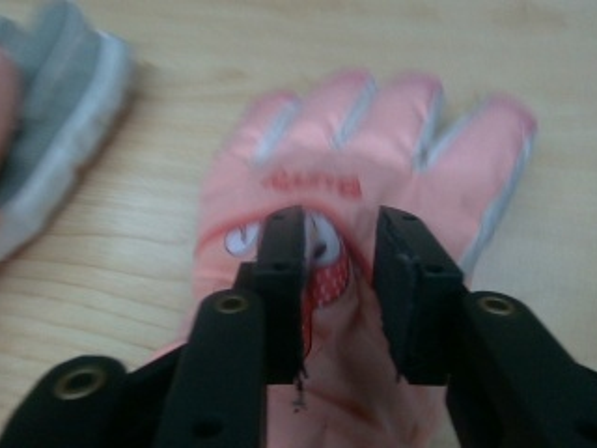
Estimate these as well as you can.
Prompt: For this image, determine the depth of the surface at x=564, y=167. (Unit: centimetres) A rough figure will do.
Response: 18 cm

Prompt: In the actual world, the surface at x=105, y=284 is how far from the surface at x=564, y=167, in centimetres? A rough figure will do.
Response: 20 cm

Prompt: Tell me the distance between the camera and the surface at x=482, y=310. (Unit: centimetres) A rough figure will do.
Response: 7 cm

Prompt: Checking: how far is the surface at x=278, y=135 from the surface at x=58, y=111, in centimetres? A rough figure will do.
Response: 9 cm

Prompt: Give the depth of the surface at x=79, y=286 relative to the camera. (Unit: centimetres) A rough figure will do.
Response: 16 cm

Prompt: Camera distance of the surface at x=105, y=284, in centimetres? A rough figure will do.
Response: 16 cm

